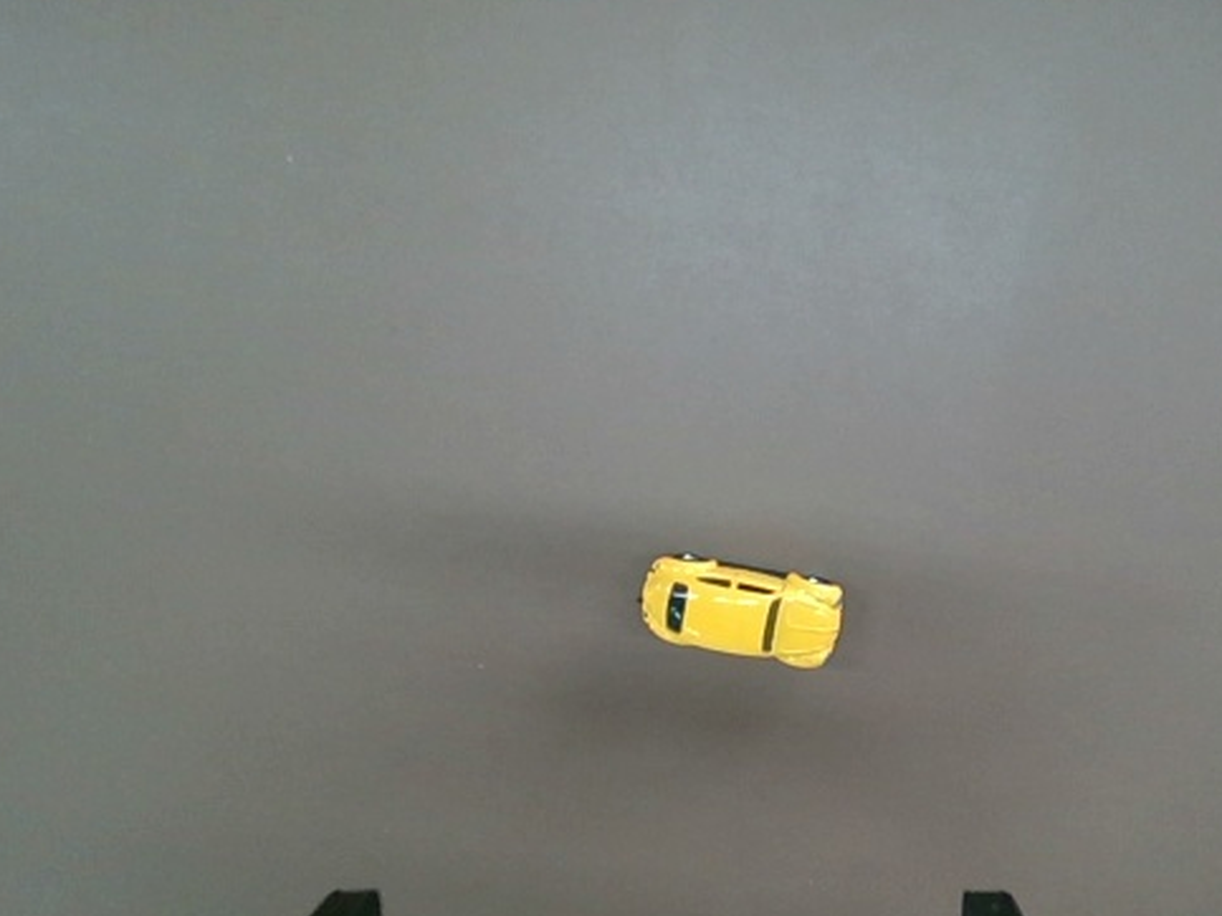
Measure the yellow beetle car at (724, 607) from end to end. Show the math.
Physical size ~ 10.6 cm
Endpoints: (641, 593), (840, 627)
Apparent size = sqrt((840 - 641)**2 + (627 - 593)**2) = 202 px
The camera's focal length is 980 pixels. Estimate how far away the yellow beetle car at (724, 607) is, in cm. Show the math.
Distance from the camera = focal length * physical size / apparent size = 980 * 10.6 / 202 = 51.4 cm
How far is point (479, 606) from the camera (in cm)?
54.1
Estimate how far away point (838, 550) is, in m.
0.531
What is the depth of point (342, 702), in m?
0.553
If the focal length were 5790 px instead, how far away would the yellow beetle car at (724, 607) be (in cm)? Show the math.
Distance from the camera = focal length * physical size / apparent size = 5790 * 10.6 / 202 = 303.8 cm
